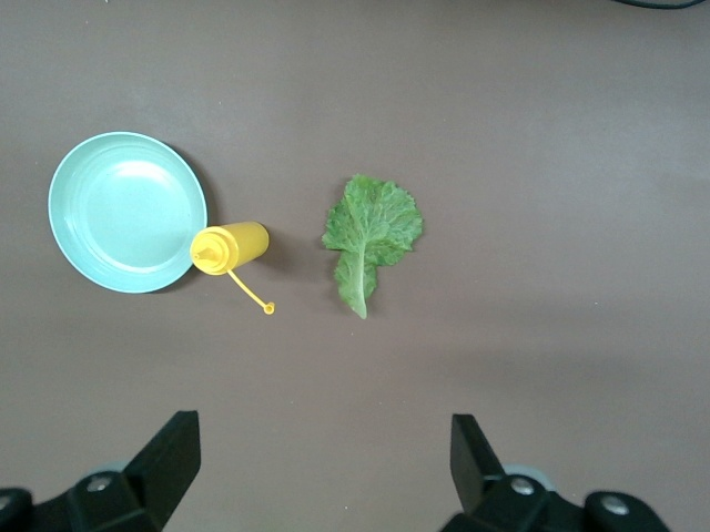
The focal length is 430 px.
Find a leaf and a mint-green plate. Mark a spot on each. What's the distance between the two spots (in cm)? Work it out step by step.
Leaf: at (373, 226), depth ≈ 52.6 cm
Mint-green plate: at (127, 200), depth ≈ 54.2 cm
Gap across the image ≈ 31.4 cm
Depth gap = 54.2 − 52.6 = 1.6 cm
Total distance = √(gap across the image² + depth gap²) = √(31.4² + 1.6²) = 31.4 cm
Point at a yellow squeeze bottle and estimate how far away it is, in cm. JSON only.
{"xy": [220, 248], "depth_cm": 40.3}
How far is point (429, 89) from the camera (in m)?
0.518
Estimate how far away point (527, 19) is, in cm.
50.3
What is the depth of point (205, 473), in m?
0.611
